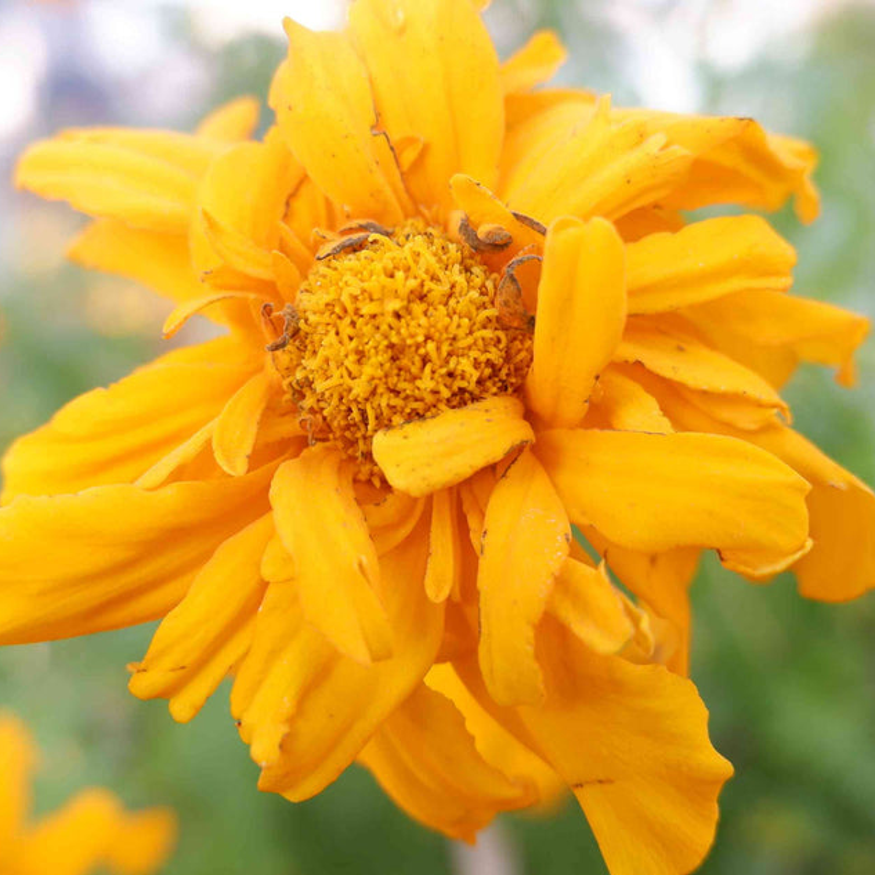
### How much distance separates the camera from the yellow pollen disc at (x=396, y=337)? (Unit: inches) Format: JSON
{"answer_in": 4.2}

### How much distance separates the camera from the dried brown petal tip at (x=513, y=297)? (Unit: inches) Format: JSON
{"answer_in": 4.2}

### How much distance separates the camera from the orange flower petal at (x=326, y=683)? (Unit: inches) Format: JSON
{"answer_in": 4.1}

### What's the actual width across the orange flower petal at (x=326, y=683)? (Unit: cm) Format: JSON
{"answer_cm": 1.0}

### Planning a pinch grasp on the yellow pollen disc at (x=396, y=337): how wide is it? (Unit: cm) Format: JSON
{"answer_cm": 1.5}

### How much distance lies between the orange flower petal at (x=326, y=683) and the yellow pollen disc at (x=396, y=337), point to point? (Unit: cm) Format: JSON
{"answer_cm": 2.3}

